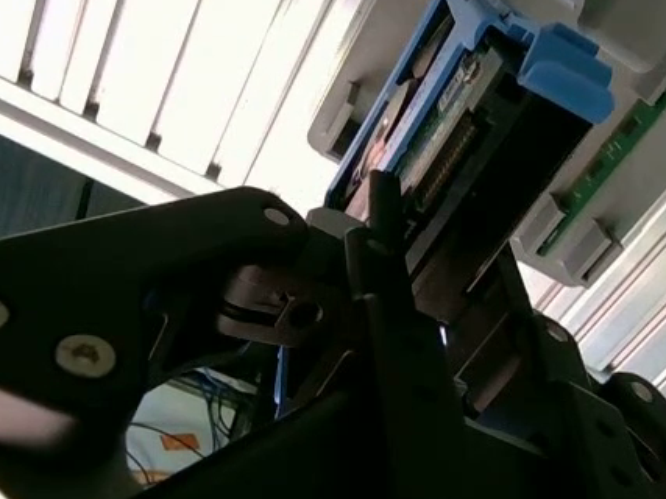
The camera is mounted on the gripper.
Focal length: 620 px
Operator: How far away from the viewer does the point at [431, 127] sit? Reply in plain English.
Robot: The point at [431, 127] appears at a camera distance of 6.2 inches.
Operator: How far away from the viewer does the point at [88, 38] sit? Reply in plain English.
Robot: The point at [88, 38] appears at a camera distance of 14.6 inches.
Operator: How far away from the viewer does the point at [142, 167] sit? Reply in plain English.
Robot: The point at [142, 167] appears at a camera distance of 16.0 inches.
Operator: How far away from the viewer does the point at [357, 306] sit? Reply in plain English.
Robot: The point at [357, 306] appears at a camera distance of 4.0 inches.
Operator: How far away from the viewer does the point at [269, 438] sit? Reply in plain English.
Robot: The point at [269, 438] appears at a camera distance of 3.0 inches.
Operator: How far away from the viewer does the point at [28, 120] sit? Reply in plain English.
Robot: The point at [28, 120] appears at a camera distance of 15.8 inches.
